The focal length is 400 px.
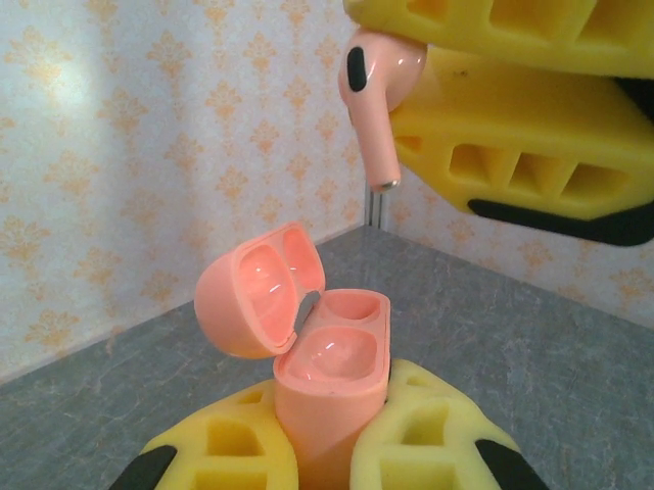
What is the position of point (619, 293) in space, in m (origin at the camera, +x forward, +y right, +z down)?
(0.620, 0.464, 0.074)

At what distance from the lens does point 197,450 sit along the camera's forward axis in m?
0.061

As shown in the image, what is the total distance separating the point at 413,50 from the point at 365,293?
0.064 meters

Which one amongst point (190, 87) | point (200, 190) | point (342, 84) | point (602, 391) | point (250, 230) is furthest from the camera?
point (250, 230)

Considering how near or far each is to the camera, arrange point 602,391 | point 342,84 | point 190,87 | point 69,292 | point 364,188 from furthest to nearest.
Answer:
point 364,188, point 190,87, point 69,292, point 602,391, point 342,84

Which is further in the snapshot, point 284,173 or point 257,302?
point 284,173

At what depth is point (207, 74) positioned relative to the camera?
0.550m

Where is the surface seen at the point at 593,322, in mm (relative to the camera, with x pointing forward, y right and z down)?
(574, 391, 110)

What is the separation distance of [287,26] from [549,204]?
2.068 feet

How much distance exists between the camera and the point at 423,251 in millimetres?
773

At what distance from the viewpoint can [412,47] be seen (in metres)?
0.069

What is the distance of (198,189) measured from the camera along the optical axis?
23.34 inches

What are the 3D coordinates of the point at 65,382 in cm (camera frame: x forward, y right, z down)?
(46.9, -30.2, 16.1)

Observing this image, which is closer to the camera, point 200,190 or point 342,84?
point 342,84

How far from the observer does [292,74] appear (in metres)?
0.649

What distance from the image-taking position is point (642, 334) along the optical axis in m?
0.550

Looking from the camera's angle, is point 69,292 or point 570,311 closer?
point 69,292

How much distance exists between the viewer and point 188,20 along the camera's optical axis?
50.9 centimetres

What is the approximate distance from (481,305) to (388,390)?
0.586 metres

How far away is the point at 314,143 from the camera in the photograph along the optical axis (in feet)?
2.398

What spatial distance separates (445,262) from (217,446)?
0.704 meters

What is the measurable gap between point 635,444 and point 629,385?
9.2 cm

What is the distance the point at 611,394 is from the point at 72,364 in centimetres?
64.4
